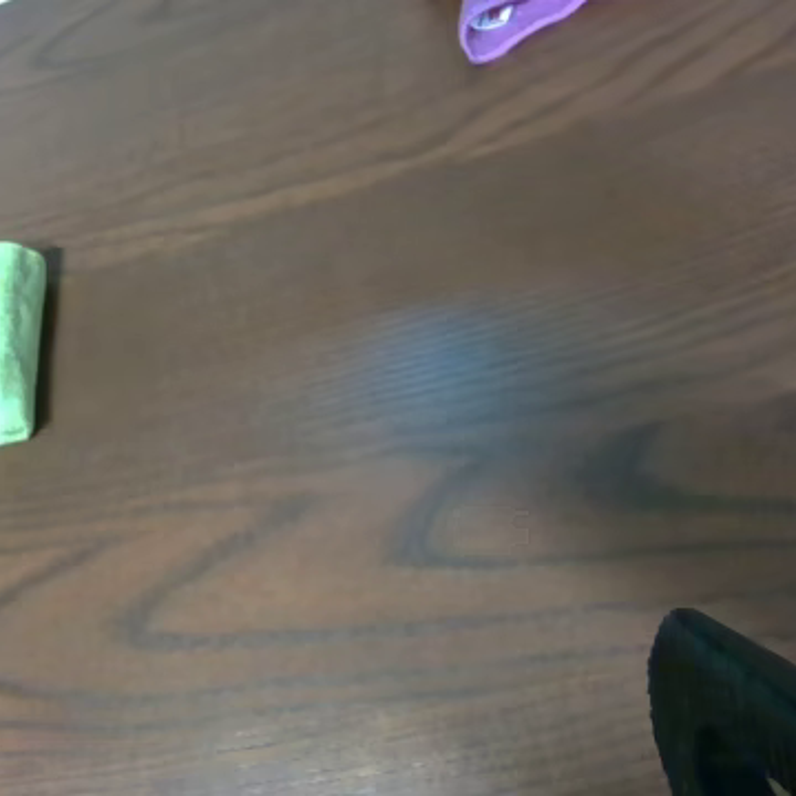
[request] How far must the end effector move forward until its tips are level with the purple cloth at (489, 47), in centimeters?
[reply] 40.8 cm
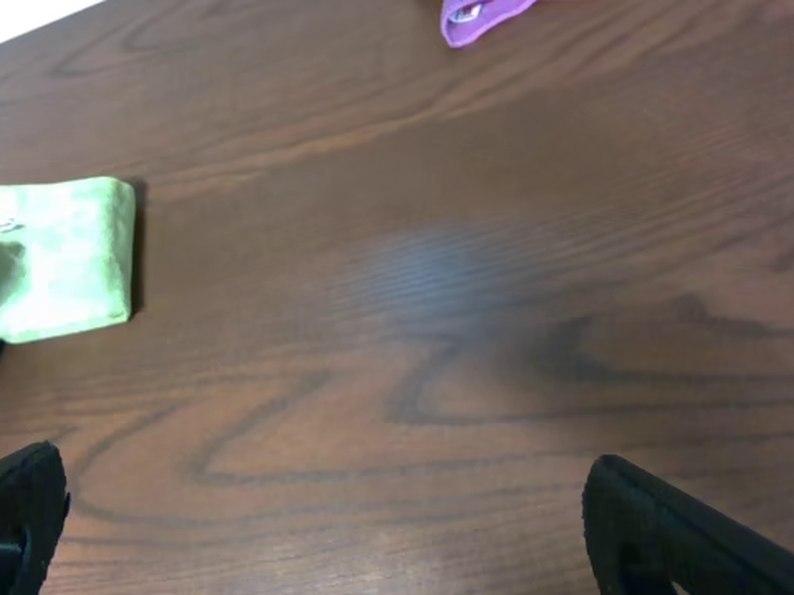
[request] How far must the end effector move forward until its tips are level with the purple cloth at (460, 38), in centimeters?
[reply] 40.8 cm
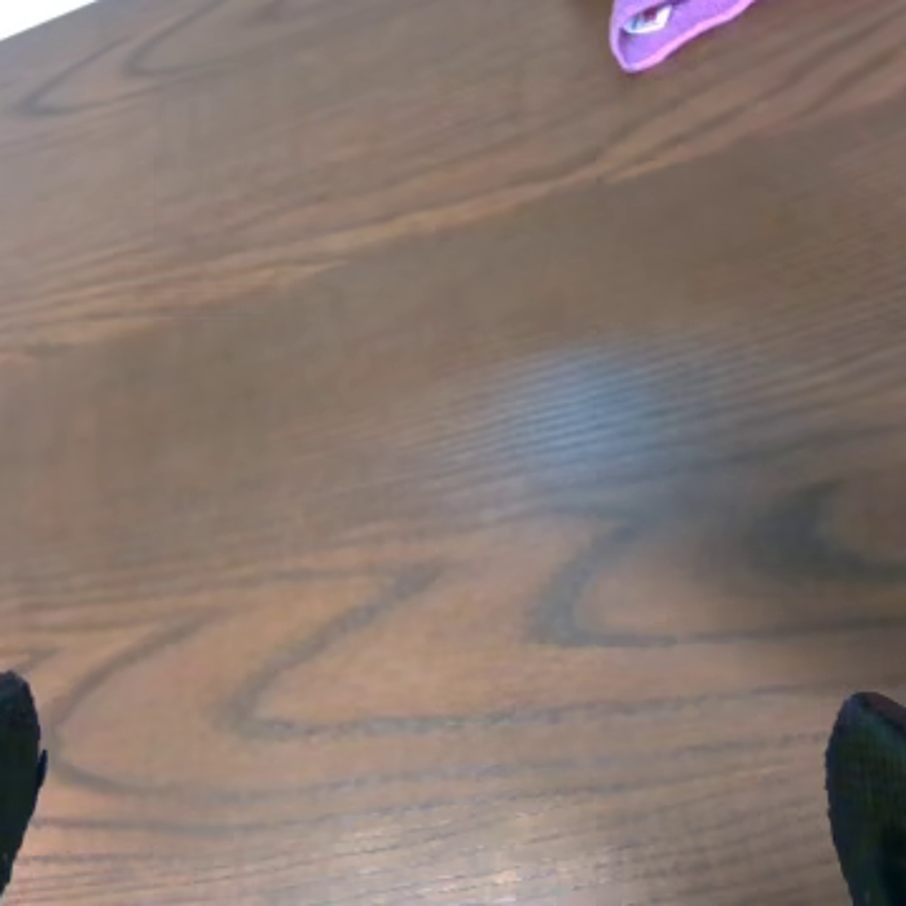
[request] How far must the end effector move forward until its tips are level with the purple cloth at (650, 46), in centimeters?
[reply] 40.9 cm
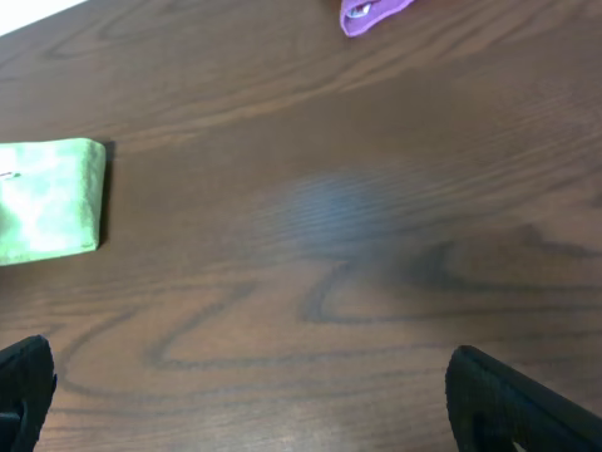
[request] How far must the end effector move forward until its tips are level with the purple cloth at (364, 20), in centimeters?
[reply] 41.0 cm
